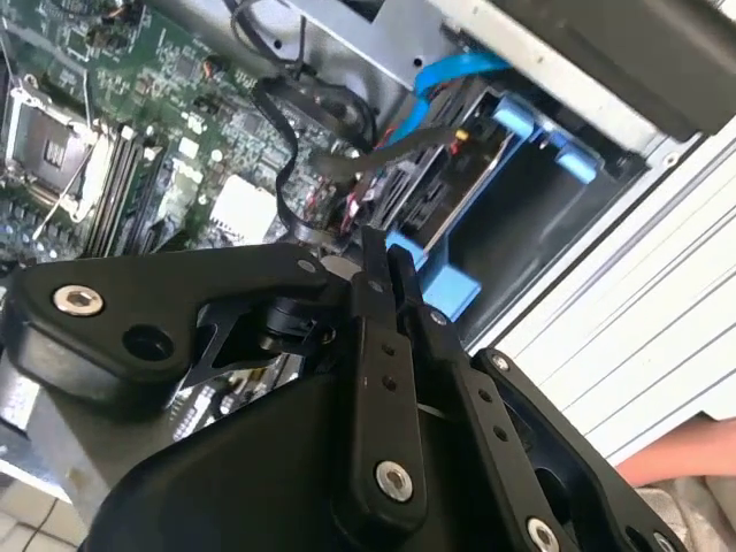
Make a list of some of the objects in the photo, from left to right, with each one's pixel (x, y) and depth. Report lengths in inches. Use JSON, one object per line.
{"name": "green motherboard", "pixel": [124, 132], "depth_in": 13.1}
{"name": "black cable", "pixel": [292, 93], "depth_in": 12.6}
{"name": "black cable", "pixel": [293, 69], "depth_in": 12.2}

